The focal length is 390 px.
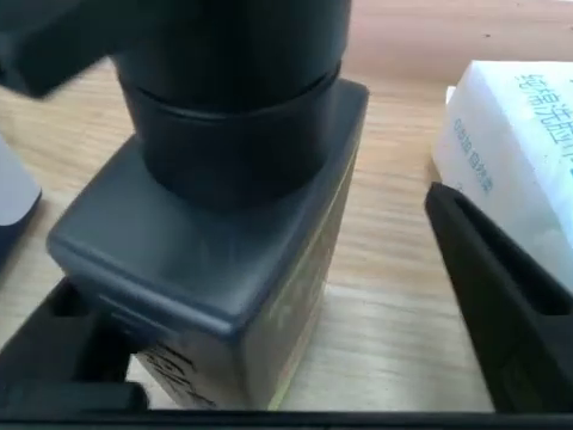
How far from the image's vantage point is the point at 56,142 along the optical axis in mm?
224

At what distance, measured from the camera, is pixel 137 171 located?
0.066 meters

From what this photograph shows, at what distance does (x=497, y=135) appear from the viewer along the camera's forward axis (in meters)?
0.149

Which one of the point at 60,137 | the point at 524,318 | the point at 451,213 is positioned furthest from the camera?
the point at 60,137

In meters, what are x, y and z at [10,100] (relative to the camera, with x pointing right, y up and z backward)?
(-0.180, 0.074, -0.245)

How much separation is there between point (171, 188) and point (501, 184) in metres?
0.128

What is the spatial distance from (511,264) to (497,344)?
19mm

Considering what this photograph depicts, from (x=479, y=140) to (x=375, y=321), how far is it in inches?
3.35

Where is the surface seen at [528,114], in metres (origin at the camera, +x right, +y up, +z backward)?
(0.087, 0.036, -0.144)

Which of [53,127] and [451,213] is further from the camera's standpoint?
[53,127]

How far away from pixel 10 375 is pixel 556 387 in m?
0.093

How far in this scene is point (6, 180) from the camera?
0.533ft

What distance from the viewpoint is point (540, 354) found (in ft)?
0.243

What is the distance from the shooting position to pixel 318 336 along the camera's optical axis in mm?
159

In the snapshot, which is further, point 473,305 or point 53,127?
point 53,127

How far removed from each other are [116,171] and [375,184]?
0.546ft

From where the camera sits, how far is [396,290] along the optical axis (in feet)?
0.569

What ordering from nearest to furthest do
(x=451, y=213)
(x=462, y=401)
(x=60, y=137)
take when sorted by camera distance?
(x=451, y=213), (x=462, y=401), (x=60, y=137)

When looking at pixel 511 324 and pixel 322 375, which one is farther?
pixel 322 375

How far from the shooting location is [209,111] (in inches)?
1.94

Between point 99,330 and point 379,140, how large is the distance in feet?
0.653

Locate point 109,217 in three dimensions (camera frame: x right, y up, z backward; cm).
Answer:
(-2.8, -0.1, -6.1)

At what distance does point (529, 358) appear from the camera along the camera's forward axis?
7.7 centimetres
